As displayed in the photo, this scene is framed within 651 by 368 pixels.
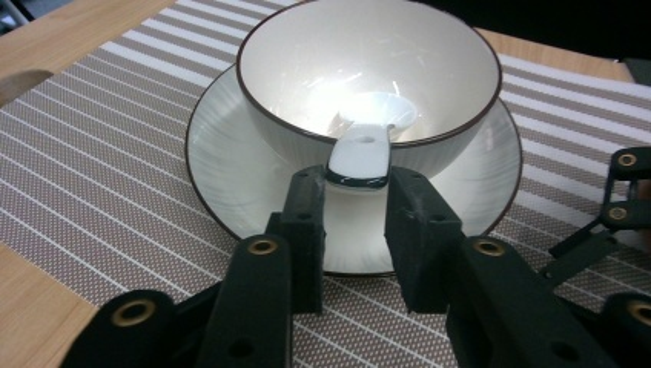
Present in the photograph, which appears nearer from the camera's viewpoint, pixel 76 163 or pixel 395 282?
pixel 395 282

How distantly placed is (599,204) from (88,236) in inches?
11.18

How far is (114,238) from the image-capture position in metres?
0.177

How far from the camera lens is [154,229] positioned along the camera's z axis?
0.180 metres

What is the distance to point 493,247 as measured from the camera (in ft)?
0.228

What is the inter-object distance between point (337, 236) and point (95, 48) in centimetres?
27.5

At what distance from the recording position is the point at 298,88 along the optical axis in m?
0.181

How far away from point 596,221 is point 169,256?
19.8 centimetres

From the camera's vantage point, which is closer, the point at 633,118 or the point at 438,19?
the point at 438,19

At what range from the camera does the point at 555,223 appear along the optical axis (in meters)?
0.181

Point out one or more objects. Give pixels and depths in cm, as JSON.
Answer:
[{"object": "spoon", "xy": [361, 151], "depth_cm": 8.3}, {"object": "bowl", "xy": [369, 75], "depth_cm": 19.1}]

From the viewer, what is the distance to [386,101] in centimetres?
18.1

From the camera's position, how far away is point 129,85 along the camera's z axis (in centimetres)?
25.3

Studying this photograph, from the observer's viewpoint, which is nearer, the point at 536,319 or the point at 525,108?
the point at 536,319

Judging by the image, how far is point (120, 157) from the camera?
210 millimetres

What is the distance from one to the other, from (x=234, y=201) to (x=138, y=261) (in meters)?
0.057

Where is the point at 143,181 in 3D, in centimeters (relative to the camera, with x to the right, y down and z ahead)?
(-10.9, -0.2, 19.9)

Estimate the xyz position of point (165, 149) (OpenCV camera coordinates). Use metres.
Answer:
(-0.103, -0.023, 0.214)
